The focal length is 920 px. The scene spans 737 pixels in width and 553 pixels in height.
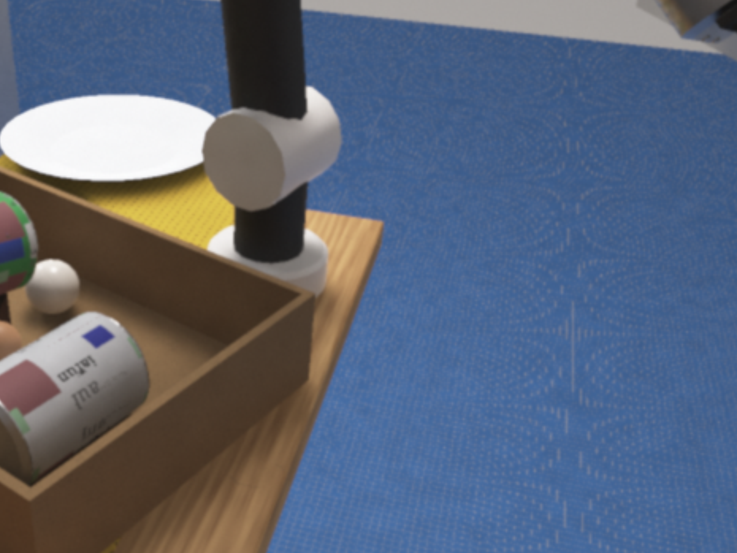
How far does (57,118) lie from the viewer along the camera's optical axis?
3.434ft

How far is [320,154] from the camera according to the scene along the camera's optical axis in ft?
2.386

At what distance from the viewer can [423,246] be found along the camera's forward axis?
291.3cm

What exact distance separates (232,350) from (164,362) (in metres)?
0.123

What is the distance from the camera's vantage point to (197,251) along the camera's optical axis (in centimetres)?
68.0

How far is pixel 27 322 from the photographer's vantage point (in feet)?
2.304

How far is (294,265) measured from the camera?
75.5 cm

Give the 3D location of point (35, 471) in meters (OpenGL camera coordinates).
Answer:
(-0.196, -0.115, -0.523)

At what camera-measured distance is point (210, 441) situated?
583 mm

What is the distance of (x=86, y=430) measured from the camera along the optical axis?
21.70 inches

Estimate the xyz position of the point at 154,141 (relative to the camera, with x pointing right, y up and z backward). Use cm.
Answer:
(-24.2, 15.3, -103.2)
